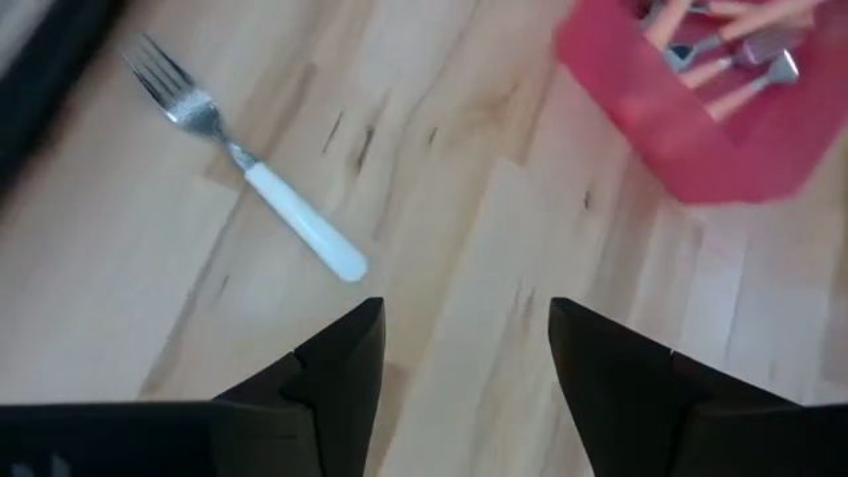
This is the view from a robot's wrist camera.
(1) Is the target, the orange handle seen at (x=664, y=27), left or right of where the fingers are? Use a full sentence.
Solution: Relative to the end effector, the orange handle seen at (x=664, y=27) falls on the right.
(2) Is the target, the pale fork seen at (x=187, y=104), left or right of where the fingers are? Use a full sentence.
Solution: Relative to the end effector, the pale fork falls on the left.
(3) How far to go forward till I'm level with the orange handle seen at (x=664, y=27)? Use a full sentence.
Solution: In the pointing direction, the distance still to close between the jaws and the orange handle seen at (x=664, y=27) is 24.9 centimeters.
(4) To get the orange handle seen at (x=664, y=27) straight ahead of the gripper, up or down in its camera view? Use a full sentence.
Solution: In the camera picture, the jaws need to travel toward the orange handle seen at (x=664, y=27) by going up.
